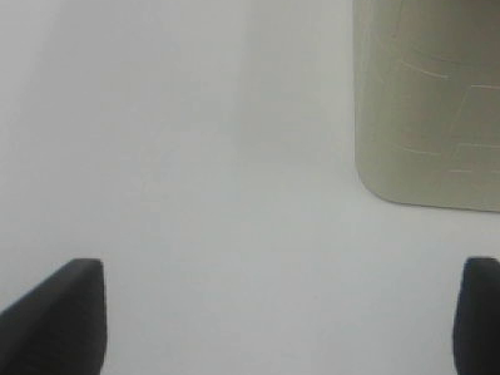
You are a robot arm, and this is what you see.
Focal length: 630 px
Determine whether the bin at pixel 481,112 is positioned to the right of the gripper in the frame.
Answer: yep
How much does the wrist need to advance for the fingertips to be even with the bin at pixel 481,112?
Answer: 8.4 inches
